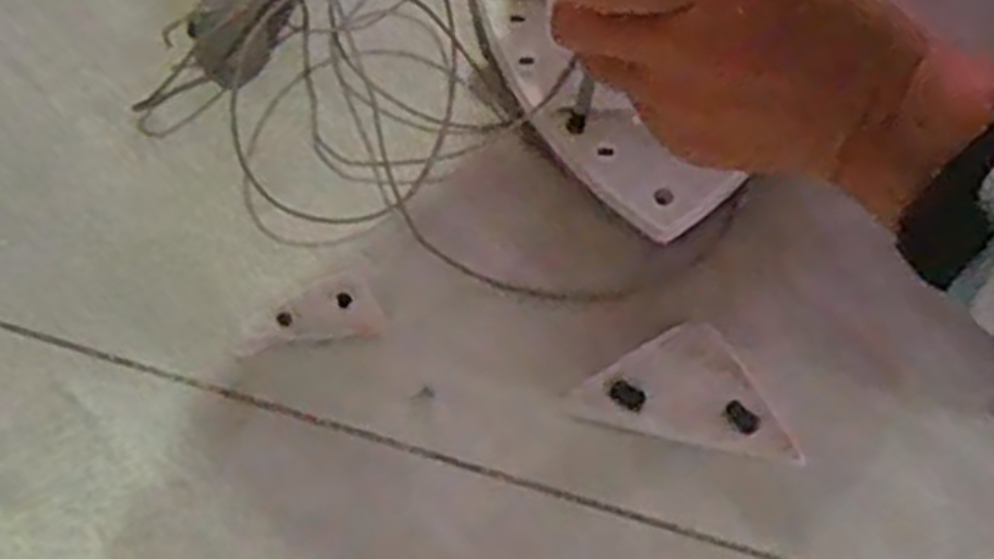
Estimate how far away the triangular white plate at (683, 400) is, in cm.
41.5
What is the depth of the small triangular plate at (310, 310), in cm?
41.7
